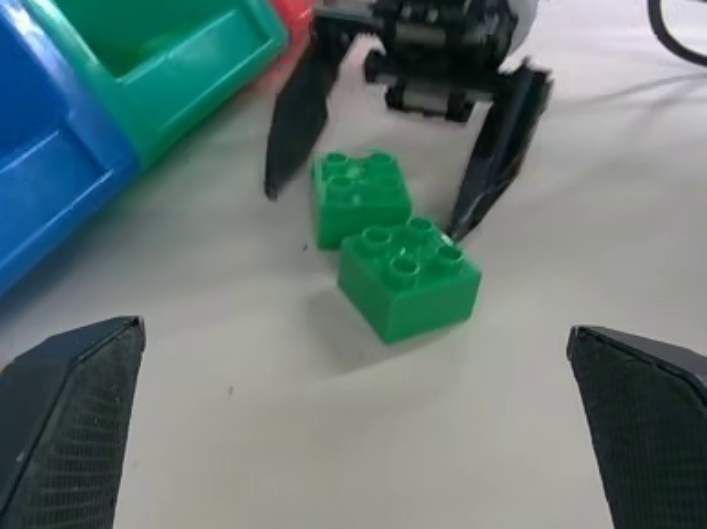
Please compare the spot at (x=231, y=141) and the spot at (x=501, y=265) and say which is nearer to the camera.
the spot at (x=501, y=265)
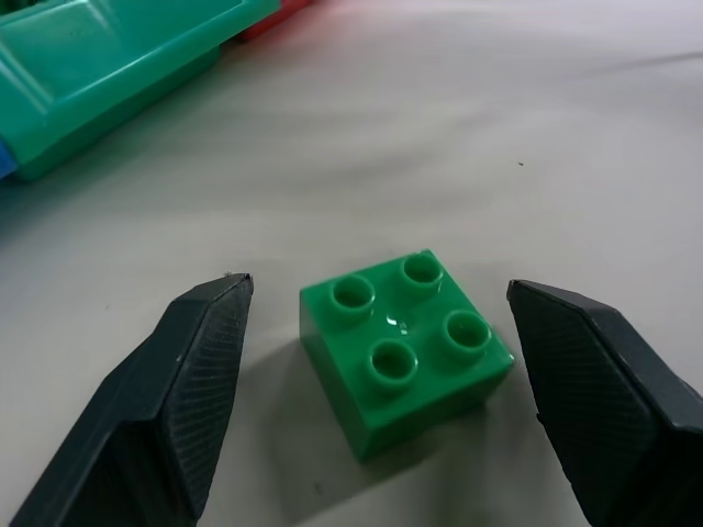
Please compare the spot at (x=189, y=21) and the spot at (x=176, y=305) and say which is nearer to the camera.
the spot at (x=176, y=305)
